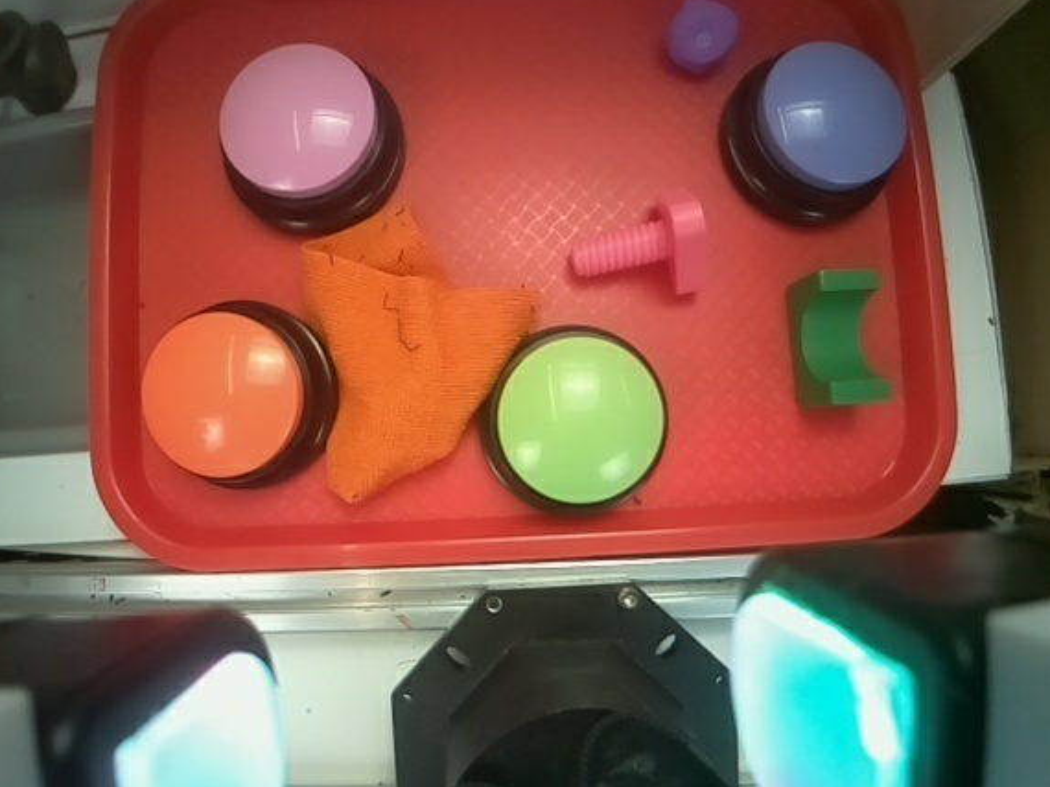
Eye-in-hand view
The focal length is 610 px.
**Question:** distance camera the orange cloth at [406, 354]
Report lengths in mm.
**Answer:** 243mm.

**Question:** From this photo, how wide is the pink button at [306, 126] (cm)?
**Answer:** 6.4cm.

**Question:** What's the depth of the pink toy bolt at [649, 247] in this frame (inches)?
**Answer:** 10.3in.

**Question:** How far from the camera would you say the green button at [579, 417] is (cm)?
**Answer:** 24.5cm.

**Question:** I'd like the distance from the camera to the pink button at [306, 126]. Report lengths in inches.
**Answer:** 9.3in.

